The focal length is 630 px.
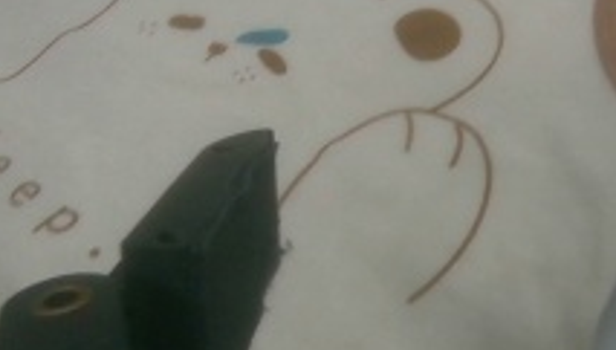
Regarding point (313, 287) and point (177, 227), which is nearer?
point (177, 227)

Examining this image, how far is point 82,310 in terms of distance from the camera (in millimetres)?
69

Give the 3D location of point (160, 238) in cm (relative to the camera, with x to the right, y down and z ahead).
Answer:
(-1.6, 0.7, 7.4)

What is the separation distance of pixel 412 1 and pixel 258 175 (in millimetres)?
133

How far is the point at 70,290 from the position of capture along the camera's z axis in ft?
0.24

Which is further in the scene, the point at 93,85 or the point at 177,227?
the point at 93,85

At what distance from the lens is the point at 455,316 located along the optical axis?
0.14 m

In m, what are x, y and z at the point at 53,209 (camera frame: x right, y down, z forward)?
(-0.069, 0.009, 0.187)

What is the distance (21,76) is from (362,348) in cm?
15.0

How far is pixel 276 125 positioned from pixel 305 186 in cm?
2.4

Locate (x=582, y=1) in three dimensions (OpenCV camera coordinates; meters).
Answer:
(0.089, -0.056, 0.191)

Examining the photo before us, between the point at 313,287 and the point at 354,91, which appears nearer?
the point at 313,287

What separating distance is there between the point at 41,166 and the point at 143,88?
0.121 feet

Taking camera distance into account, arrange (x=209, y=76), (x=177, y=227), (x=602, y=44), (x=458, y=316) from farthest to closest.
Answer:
(x=209, y=76) > (x=602, y=44) > (x=458, y=316) > (x=177, y=227)

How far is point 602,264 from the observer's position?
0.14m

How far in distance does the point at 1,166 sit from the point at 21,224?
0.02 m

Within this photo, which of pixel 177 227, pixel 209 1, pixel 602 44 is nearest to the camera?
pixel 177 227

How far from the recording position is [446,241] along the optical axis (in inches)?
6.06

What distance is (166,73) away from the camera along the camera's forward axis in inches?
8.21

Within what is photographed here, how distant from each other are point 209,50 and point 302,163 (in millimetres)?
59

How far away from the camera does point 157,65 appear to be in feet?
0.69

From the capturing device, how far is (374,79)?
0.19 metres

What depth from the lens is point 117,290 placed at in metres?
0.07
